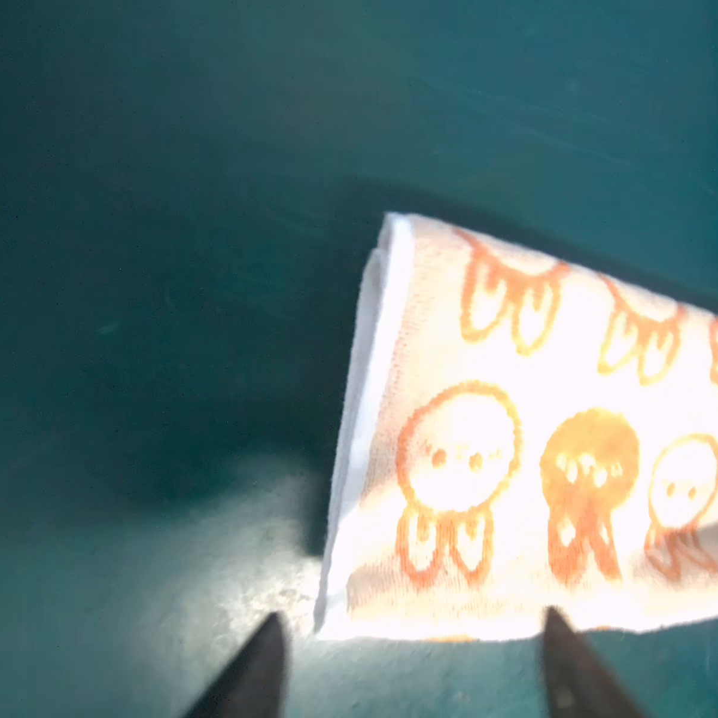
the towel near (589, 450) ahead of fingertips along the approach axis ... 55 millimeters
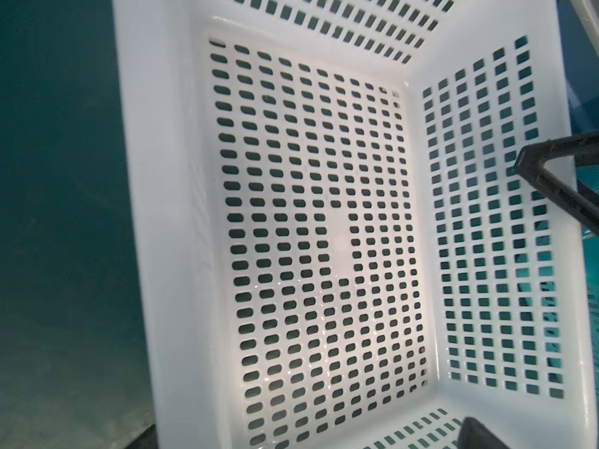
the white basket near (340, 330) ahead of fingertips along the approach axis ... 101 millimeters
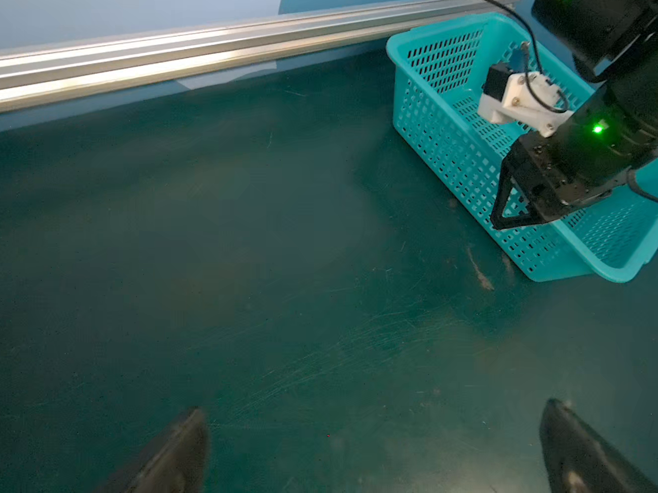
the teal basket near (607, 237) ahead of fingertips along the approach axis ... 265 millimeters
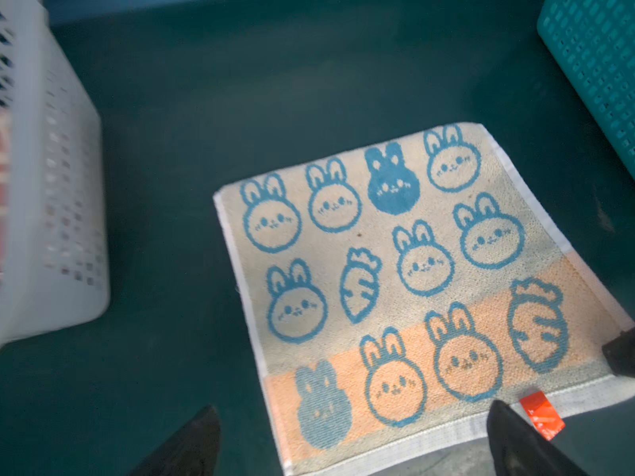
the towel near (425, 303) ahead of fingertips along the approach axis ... 125 millimeters
